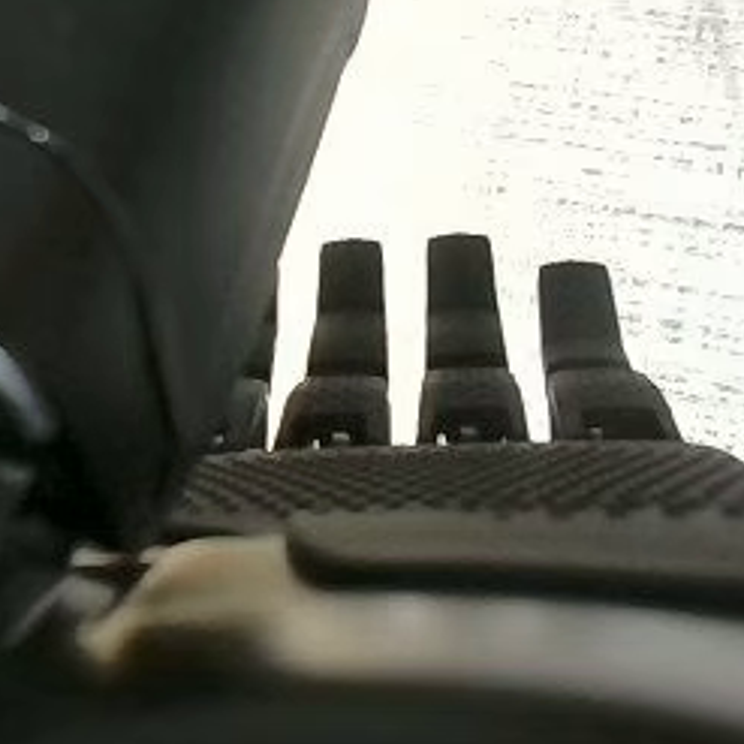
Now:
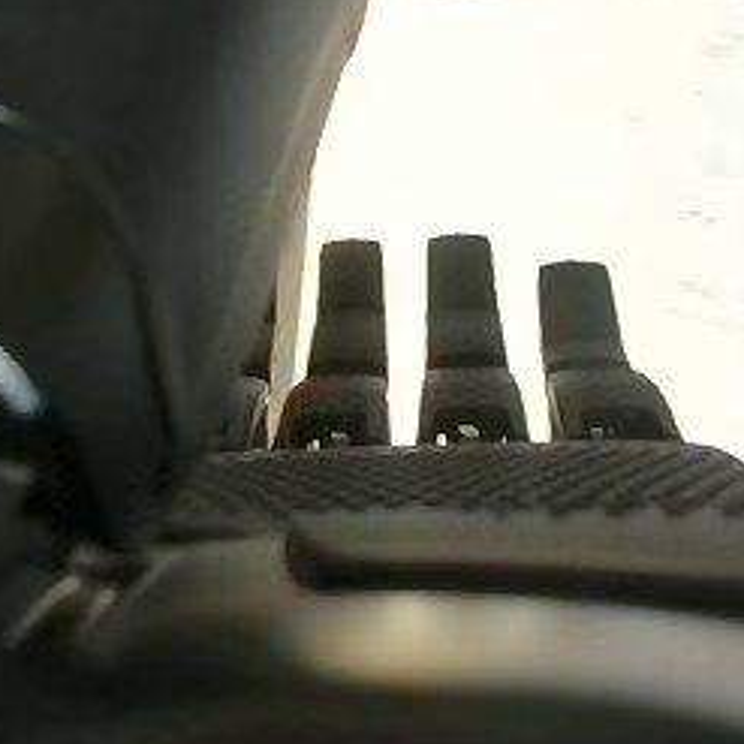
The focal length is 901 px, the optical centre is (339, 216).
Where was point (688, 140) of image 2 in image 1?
[488, 103]
